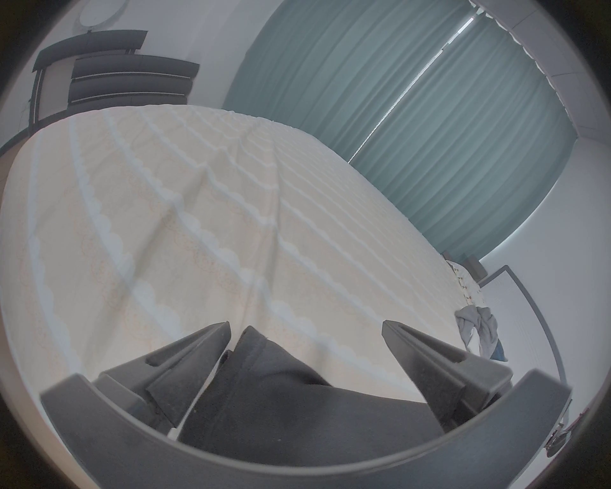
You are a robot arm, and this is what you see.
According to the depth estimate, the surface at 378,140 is 46.3 inches from the camera.
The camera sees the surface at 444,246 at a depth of 54.4 inches.
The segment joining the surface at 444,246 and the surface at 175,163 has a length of 79.6 inches.
